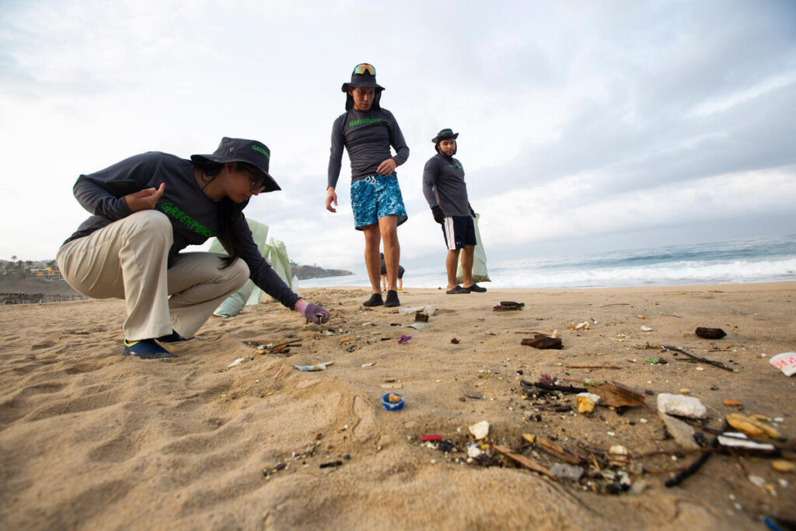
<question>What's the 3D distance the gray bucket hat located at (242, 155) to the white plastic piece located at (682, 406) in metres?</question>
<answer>1.31</answer>
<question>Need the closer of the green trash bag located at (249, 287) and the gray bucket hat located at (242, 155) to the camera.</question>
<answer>gray bucket hat</answer>
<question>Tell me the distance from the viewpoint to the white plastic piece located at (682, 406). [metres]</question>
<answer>0.74</answer>
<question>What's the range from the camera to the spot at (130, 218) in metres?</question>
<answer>1.27</answer>
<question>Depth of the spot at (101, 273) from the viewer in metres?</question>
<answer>1.35</answer>
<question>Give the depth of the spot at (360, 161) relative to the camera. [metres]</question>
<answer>2.21</answer>
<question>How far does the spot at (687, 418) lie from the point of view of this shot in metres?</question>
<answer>0.74</answer>
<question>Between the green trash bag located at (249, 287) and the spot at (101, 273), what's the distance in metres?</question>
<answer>1.31</answer>
